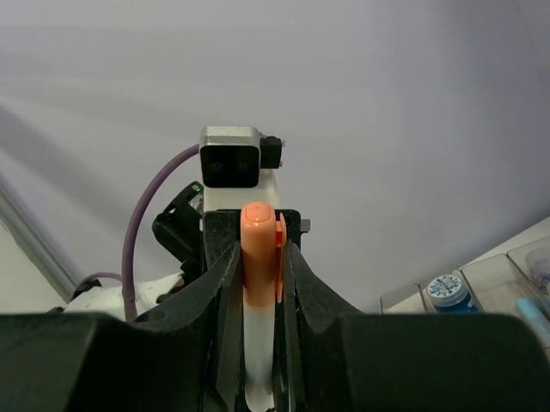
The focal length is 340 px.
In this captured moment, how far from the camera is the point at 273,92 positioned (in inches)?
25.02

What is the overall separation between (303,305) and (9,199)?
0.796m

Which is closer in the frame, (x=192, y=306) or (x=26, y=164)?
(x=192, y=306)

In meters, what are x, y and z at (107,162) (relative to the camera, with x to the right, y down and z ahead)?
(-0.328, -0.089, 0.656)

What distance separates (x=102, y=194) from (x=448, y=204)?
0.701m

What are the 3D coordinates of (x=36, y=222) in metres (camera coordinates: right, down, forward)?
(-0.486, 0.029, 0.680)

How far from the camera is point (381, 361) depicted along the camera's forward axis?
3.1 cm

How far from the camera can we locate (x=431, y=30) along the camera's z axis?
620 millimetres

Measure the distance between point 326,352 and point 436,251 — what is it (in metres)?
0.765

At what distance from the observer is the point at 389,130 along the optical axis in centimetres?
66.0

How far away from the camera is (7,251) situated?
0.675 m

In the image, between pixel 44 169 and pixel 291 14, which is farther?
pixel 44 169

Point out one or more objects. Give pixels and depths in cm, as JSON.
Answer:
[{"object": "orange cap", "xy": [259, 236], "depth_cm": 12.8}, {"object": "blue-topped tub", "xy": [447, 289], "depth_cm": 56.5}]

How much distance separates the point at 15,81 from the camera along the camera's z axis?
0.620 metres

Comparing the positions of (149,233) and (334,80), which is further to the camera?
(149,233)

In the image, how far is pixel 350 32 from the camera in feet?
2.020

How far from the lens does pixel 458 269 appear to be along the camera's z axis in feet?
2.311

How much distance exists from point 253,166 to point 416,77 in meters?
0.535
